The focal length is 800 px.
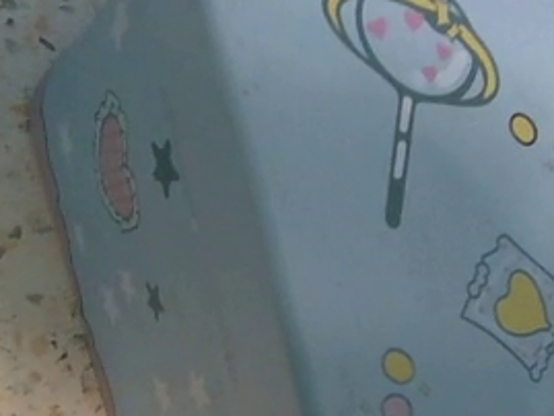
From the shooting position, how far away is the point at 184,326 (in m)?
0.099

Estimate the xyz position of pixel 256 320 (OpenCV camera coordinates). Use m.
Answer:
(-0.002, 0.011, 0.082)

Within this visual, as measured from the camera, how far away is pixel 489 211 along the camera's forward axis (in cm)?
8.8

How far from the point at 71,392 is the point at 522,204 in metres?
0.084

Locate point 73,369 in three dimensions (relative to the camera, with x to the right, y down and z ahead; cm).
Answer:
(-3.6, 2.8, 13.7)

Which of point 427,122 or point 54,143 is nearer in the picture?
point 427,122

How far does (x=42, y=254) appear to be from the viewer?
0.137 meters

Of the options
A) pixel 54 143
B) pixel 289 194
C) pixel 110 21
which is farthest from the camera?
pixel 54 143

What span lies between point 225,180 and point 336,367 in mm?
22

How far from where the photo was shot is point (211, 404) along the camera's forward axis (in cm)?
9.7

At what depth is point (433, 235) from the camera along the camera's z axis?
8.4 centimetres

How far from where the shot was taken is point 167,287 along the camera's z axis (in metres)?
0.101

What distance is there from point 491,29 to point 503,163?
14 millimetres

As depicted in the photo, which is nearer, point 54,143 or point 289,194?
point 289,194

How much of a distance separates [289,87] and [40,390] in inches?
3.19

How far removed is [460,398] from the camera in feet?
0.275

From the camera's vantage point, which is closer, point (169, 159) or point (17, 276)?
point (169, 159)

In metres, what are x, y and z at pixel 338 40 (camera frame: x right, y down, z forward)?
(0.006, -0.016, 0.081)

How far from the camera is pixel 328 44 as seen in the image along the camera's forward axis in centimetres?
8.1

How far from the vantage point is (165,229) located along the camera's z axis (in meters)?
0.098

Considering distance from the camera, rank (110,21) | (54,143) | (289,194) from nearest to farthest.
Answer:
1. (289,194)
2. (110,21)
3. (54,143)

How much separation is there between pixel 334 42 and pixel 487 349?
0.036 metres
